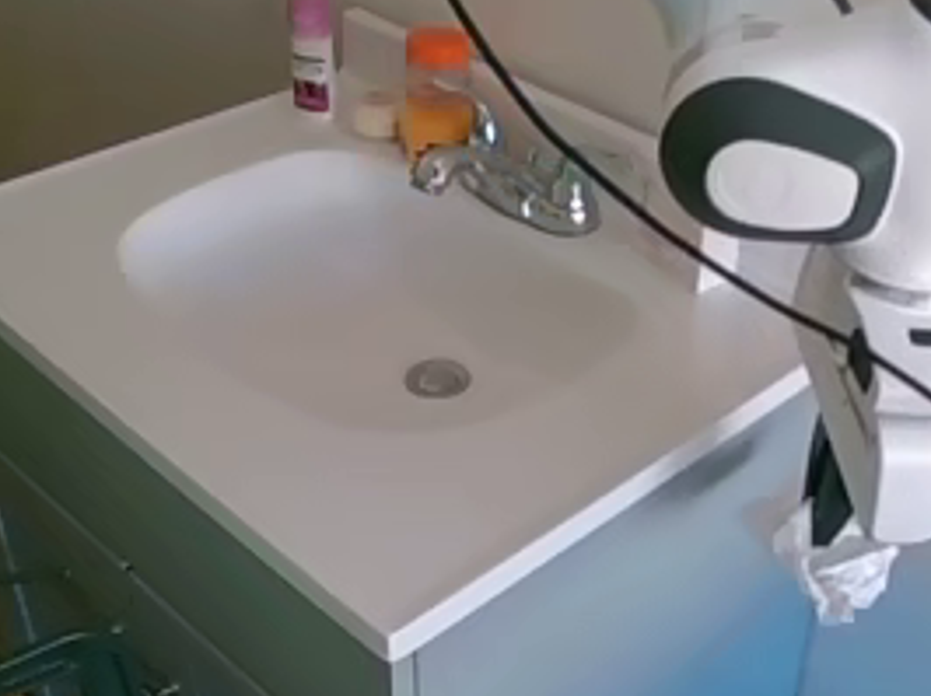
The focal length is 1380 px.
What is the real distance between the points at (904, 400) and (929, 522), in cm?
7.4
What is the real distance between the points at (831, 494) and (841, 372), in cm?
8.3
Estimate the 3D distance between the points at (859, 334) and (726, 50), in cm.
15.1
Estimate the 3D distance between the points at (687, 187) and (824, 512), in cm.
25.3
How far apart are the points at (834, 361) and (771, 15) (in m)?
0.200
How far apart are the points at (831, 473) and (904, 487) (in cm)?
10.7
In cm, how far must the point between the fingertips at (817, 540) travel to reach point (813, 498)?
3.7
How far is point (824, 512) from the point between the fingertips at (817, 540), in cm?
3.9
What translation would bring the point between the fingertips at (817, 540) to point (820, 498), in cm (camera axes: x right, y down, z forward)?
-0.5, -2.9, -3.8
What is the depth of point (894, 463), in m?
0.670
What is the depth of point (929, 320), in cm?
67.3
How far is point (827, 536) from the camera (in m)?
0.826
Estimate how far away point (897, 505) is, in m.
0.683
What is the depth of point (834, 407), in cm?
75.7
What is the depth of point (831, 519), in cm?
81.2
